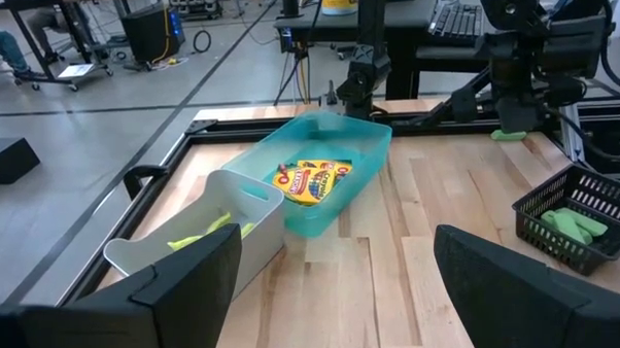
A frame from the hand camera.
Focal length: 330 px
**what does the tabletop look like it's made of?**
it looks like light-colored wood, laid in strips.

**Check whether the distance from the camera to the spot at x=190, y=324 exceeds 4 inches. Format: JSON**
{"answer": false}

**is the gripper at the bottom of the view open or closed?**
open, with nothing between its fingers

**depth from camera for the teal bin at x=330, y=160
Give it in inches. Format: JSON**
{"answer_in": 23.6}

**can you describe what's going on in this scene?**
a gripper's dark fingers are in the foreground over a work table that holds a few open containers with colorful items in them. more black robotic equipment stands at the far edge of the table. behind it is a room with a grey floor, cables, a keyboard and other gear.

